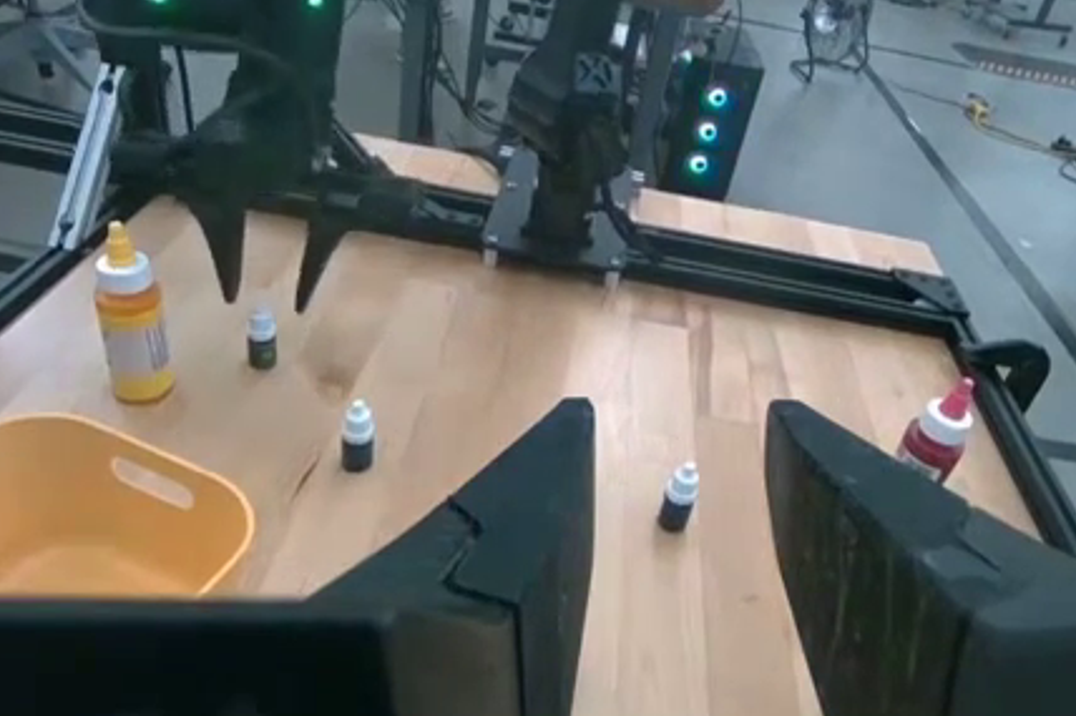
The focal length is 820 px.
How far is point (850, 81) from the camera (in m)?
4.793
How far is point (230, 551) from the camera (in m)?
0.379
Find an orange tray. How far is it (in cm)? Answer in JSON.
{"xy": [91, 518], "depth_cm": 40.5}
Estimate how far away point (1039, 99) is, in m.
4.708
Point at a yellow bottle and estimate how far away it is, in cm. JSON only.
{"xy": [126, 285], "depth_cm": 46.0}
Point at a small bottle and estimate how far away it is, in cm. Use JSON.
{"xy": [936, 433], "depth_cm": 48.8}
